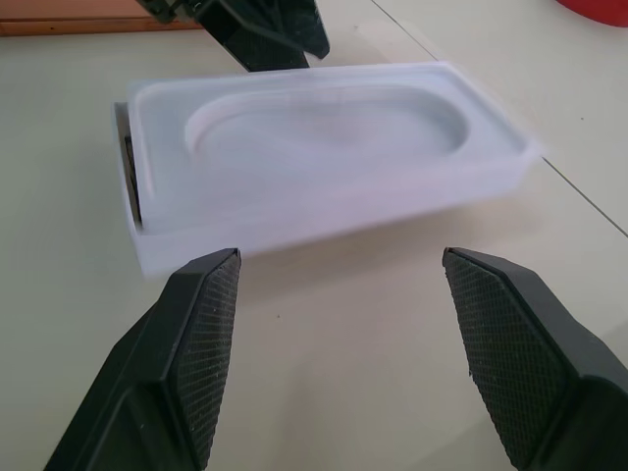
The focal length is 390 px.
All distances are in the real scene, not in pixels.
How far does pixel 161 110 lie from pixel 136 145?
0.023 metres

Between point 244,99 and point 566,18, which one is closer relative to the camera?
point 244,99

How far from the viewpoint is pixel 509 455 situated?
0.227 feet

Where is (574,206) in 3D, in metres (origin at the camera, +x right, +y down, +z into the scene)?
(0.169, -0.018, 0.242)

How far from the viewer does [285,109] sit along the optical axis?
0.590ft

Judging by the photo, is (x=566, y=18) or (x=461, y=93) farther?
(x=566, y=18)

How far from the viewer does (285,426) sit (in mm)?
120

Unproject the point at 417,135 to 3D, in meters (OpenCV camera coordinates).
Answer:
(0.052, -0.048, 0.186)

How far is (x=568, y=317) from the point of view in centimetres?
6.4

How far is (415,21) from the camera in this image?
36.9 centimetres

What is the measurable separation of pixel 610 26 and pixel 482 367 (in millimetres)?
562

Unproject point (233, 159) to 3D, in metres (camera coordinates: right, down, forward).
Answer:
(-0.030, -0.030, 0.156)

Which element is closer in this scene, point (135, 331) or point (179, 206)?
point (135, 331)

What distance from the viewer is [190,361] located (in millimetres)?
64

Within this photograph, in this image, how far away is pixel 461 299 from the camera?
93 mm

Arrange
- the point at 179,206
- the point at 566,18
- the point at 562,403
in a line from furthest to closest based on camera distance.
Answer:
the point at 566,18 → the point at 179,206 → the point at 562,403

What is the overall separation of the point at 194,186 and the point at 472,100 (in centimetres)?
14.9

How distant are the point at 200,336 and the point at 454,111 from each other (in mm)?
175

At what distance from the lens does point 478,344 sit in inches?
3.24

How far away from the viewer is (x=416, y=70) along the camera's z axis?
207mm

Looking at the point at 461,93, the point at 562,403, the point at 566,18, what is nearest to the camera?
the point at 562,403

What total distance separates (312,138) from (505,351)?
12.4 centimetres
